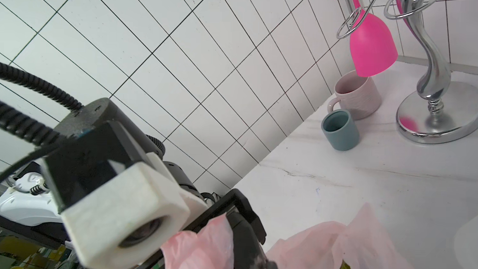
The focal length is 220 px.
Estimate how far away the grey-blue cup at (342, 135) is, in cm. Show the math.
Physical span ≈ 9.8 cm
Endpoints: (331, 112), (349, 149)
Span in pixels = √((349 − 331)² + (149 − 112)²) = 41 px
Distance = focal length × physical span ÷ span in pixels = 220 × 9.8 ÷ 41 = 52.6 cm
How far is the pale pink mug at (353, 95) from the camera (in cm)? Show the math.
Physical span ≈ 12.2 cm
Endpoints: (334, 88), (379, 105)
Span in pixels = √((379 − 334)² + (105 − 88)²) = 48 px
Distance = focal length × physical span ÷ span in pixels = 220 × 12.2 ÷ 48 = 55.9 cm
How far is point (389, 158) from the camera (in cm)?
47.0
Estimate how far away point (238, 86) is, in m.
0.649
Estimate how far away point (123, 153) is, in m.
0.080
